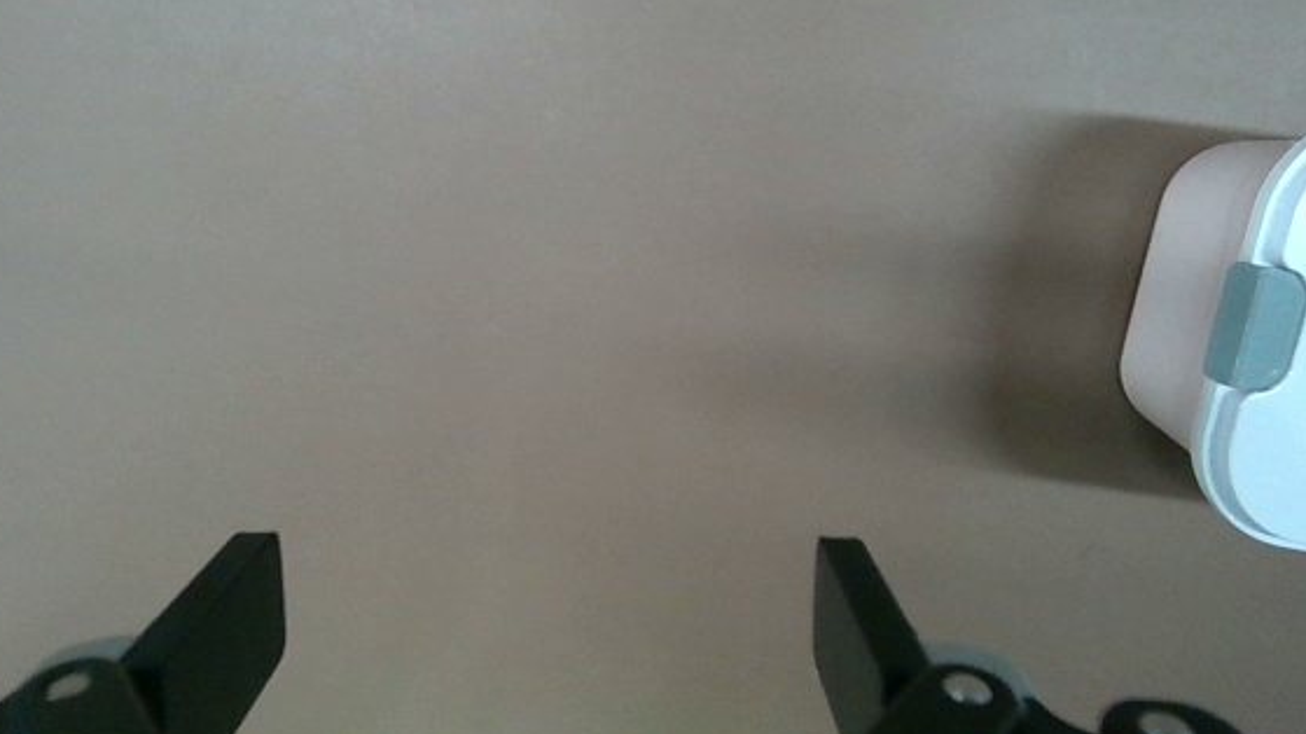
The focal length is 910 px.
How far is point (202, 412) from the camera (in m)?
0.652
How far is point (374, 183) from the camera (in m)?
0.621
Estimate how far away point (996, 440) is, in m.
0.633
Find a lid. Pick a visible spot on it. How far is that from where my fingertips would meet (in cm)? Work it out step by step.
Where the fingertips would meet: pixel (550, 595), depth ≈ 16.4 cm
Lid: pixel (1272, 417), depth ≈ 46.8 cm
Forward = object depth - fingertip depth = 46.8 - 16.4 = 30.4 cm
Right of the fingertips ≈ 35.7 cm
Down from the fingertips ≈ 2.3 cm
Distance = √(forward² + right² + down²) = √(30.4² + 35.7² + 2.3²) = 46.9 cm
